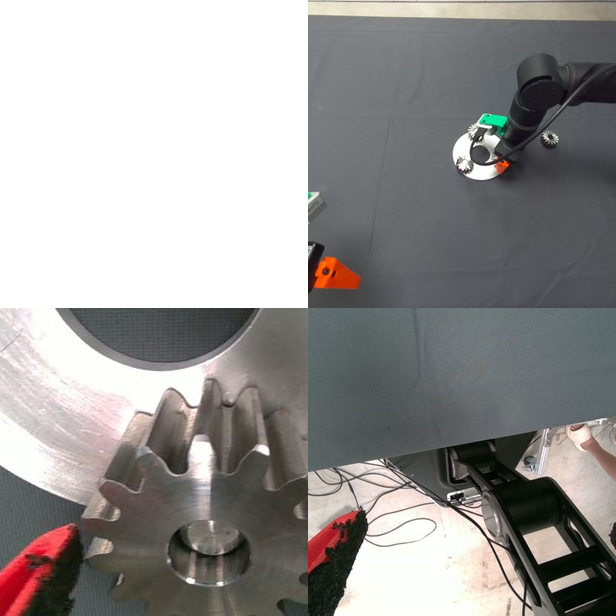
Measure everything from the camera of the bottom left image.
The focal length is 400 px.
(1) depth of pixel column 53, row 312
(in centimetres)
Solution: Approximately 8.8 centimetres.
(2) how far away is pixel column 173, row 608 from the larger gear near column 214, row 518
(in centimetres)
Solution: My estimate is 2.6 centimetres.
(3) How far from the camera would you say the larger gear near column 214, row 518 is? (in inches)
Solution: Roughly 3.0 inches.
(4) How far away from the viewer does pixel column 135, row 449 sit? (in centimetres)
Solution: About 8.4 centimetres from the camera.
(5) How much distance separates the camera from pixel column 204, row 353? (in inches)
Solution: 3.6 inches from the camera.
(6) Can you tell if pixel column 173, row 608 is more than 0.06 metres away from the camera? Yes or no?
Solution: yes
